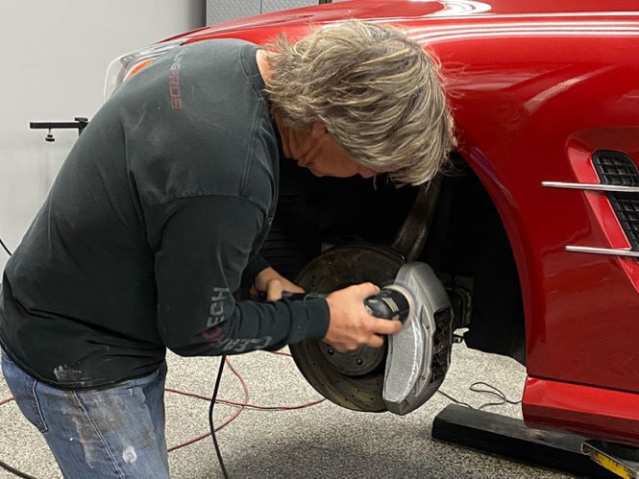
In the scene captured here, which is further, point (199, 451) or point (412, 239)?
point (199, 451)

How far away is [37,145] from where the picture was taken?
3634mm

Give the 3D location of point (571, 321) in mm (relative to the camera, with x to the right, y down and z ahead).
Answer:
(412, 134, 1273)

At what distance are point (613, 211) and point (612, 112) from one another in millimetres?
159

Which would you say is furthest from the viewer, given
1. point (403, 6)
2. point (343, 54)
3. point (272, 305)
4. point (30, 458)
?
point (30, 458)

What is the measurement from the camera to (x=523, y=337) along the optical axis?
159cm

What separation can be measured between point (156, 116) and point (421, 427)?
164 cm

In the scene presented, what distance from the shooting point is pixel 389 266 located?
5.08 ft

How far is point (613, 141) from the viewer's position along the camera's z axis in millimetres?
1174

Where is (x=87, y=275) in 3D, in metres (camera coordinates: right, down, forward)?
(-0.35, 0.05, 1.20)

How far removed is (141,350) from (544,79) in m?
0.78

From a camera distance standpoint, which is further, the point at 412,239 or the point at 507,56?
the point at 412,239

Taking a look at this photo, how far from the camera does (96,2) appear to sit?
3.73 metres

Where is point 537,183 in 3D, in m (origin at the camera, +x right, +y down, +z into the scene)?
(0.35, -0.09, 1.24)

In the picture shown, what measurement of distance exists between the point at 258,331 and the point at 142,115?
36cm

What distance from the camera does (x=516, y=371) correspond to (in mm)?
2983

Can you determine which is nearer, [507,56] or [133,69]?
[507,56]

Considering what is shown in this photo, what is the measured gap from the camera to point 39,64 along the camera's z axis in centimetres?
358

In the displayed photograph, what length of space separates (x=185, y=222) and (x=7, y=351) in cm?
52

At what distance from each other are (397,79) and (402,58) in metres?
0.04

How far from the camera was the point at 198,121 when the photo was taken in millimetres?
1047

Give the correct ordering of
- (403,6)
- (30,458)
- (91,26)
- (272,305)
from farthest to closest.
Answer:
(91,26) → (30,458) → (403,6) → (272,305)

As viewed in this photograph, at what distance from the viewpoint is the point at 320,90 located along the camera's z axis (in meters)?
1.04
